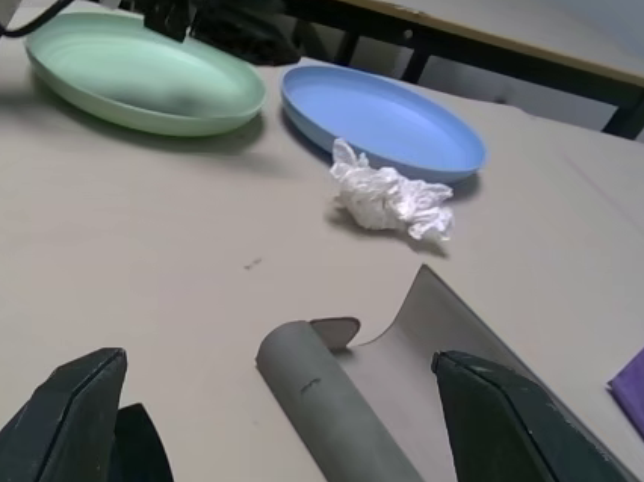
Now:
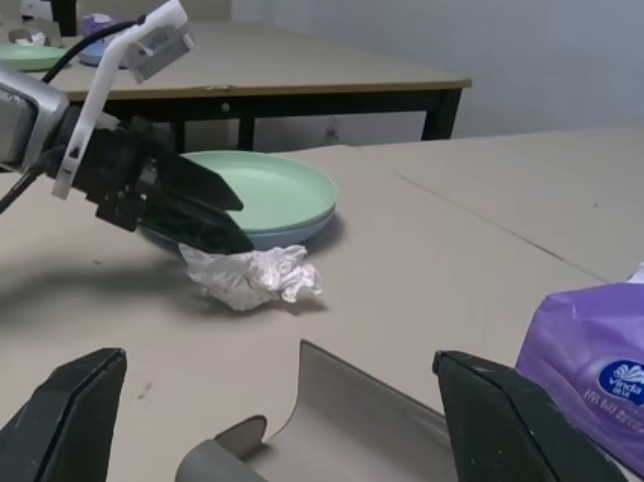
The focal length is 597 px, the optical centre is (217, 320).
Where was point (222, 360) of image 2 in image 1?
[333, 264]
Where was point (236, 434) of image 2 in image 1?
[330, 327]
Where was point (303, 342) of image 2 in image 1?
[424, 266]
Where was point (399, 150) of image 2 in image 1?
[574, 133]
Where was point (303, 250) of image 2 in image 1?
[448, 192]
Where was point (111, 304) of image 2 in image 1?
[244, 177]
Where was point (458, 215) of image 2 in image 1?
[614, 218]
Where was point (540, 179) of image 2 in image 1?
out of view
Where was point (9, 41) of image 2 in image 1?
out of view
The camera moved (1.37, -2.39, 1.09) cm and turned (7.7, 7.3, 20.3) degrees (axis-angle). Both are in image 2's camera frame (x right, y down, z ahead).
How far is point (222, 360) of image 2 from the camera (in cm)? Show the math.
Same point in image 1: (333, 264)
Lens distortion: small
Without the rotation = (333, 264) rotated by (-7.7, -7.3, -20.3) degrees = (244, 320)
Parallax in y = 320 - 360 = -40 px
Pixels from centre = 320 - 320 = 0 px
Depth = (focal length · move down - pixels from centre · move ahead) / parallax = (597 · (-2.39) - 0 · 1.09) / (-40) = (-1426.83 - 0) / (-40) = -1426.83 / (-40) = 35.7 cm
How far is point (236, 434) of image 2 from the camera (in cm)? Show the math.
Same point in image 1: (330, 327)
Lens distortion: small
Without the rotation = (330, 327) rotated by (-7.7, -7.3, -20.3) degrees = (264, 379)
Parallax in y = 379 - 434 = -55 px
Pixels from centre = 379 - 320 = 59 px
Depth = (focal length · move down - pixels from centre · move ahead) / parallax = (597 · (-2.39) - 59 · 1.09) / (-55) = (-1426.83 - 64.31) / (-55) = -1491.14 / (-55) = 27.1 cm
